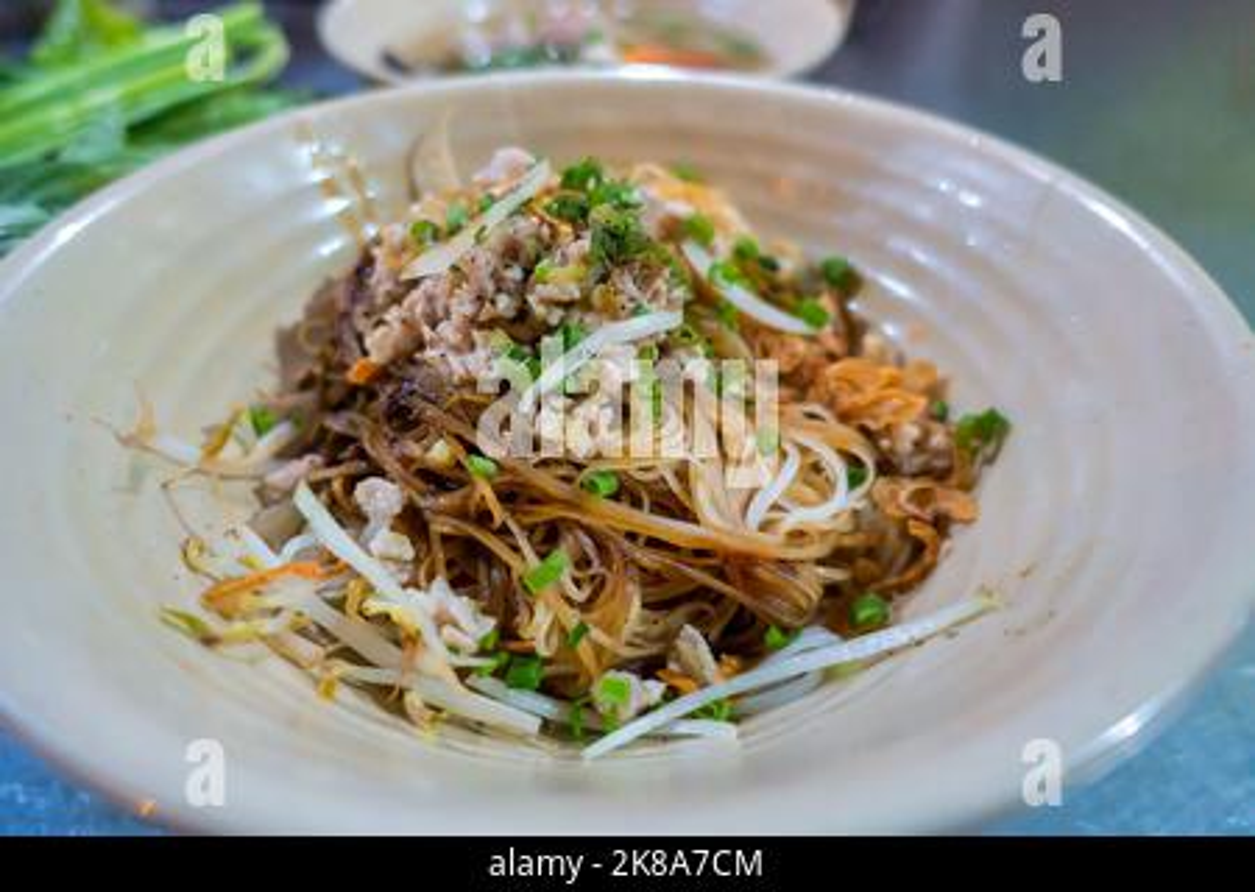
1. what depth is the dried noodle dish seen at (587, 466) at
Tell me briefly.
Along the camera's viewing axis, the dried noodle dish seen at (587, 466) is 27.7 centimetres out.
